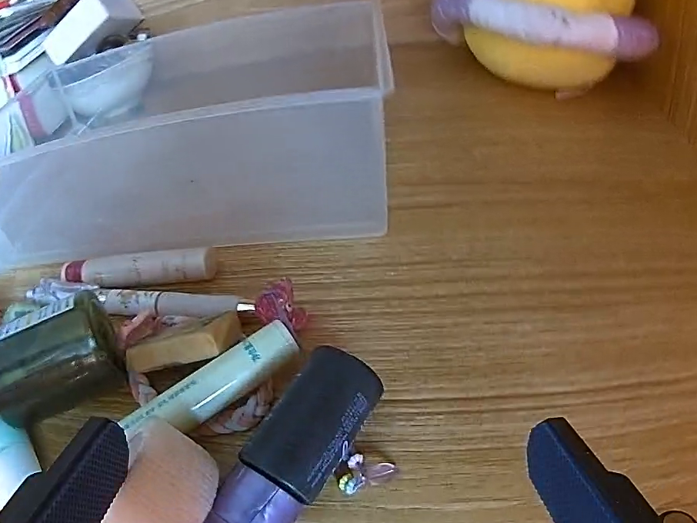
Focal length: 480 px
- Length of the straight line joining the black cap located at (307, 434) and the storage bin located at (235, 132) in cm?
- About 11.6 cm
- how wide would u say the black cap located at (307, 434) is
Measure in cm.
- About 2.4 cm
- So which is further, the storage bin located at (235, 132) or the black cap located at (307, 434)?
- The storage bin
